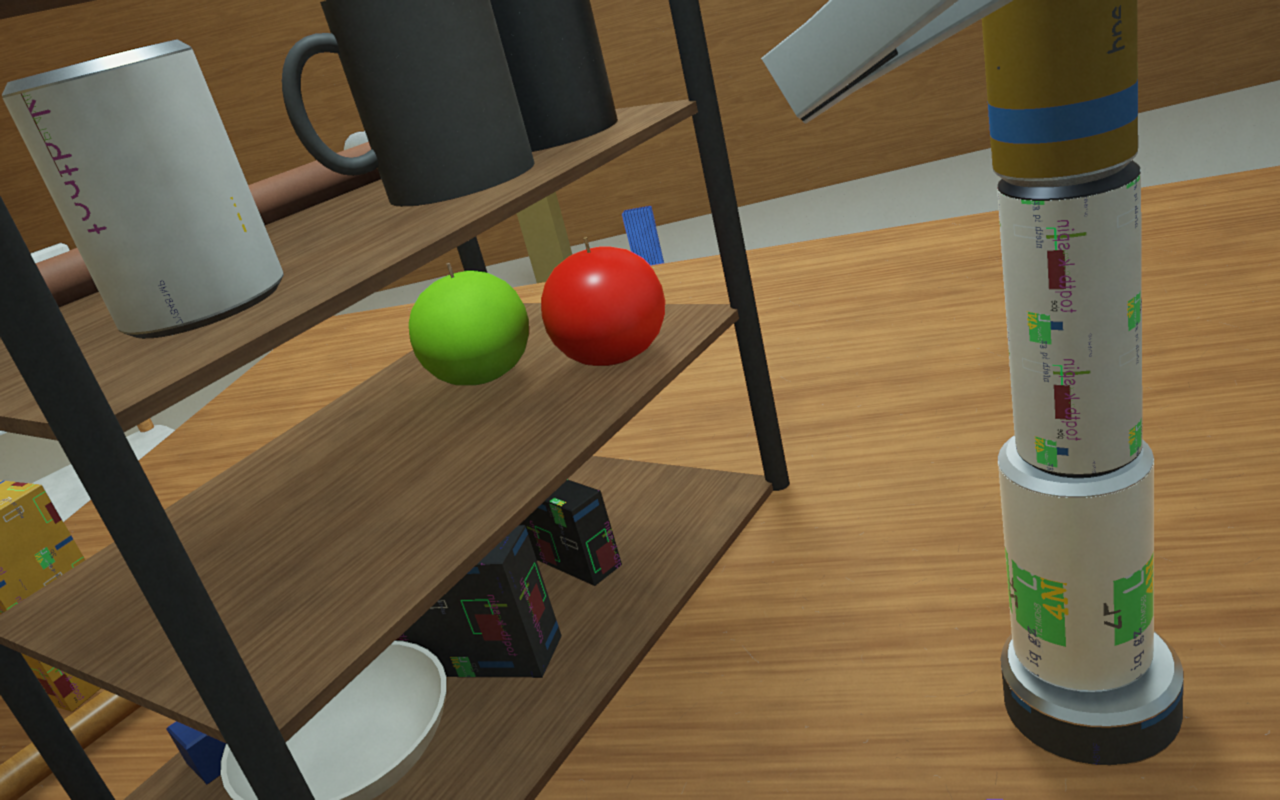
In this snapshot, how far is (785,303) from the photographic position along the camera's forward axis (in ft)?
3.655

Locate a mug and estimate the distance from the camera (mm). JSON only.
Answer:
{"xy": [419, 96], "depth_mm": 510}

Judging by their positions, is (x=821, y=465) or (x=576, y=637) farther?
(x=821, y=465)

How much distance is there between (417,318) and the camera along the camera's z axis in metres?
0.652

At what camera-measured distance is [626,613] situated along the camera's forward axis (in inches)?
26.00

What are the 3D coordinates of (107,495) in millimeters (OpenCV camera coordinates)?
(-181, 33, 330)

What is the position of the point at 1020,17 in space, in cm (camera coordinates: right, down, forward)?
(13.6, -13.7, 34.6)

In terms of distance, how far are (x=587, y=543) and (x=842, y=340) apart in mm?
424

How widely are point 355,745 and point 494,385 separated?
24.8 cm

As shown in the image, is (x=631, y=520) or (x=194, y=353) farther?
(x=631, y=520)

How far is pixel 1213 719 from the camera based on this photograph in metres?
0.488

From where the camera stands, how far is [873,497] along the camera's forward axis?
72.9cm

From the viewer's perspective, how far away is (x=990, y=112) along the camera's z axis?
38.0cm

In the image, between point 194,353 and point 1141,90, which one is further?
point 1141,90

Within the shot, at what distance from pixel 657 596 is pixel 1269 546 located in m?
0.381

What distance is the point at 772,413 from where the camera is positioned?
0.739 metres

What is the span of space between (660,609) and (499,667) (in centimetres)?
11.3

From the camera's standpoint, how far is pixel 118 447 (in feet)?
1.082
